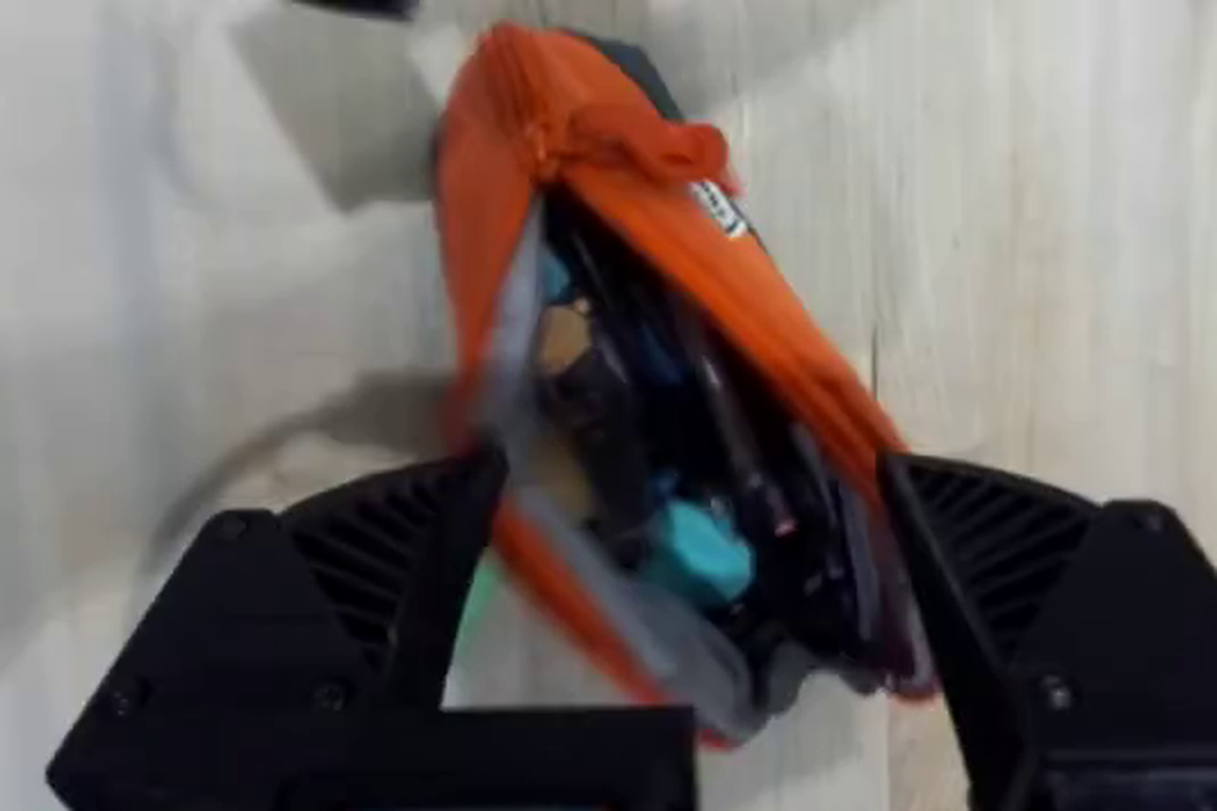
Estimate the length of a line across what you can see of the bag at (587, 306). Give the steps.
Actual span ≈ 21.0 cm
Edges: (455, 82), (805, 674)
Span in the image = √((805 − 455)² + (674 − 82)²) = 688 px
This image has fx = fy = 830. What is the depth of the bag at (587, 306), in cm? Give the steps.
Depth = focal length × actual span / span in the image = 830 × 21.0 / 688 = 25.3 cm
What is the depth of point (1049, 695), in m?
0.108
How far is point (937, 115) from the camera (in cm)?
30.8
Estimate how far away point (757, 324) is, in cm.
21.4
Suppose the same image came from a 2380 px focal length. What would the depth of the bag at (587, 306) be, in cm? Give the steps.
Depth = focal length × actual span / span in the image = 2380 × 21.0 / 688 = 72.6 cm
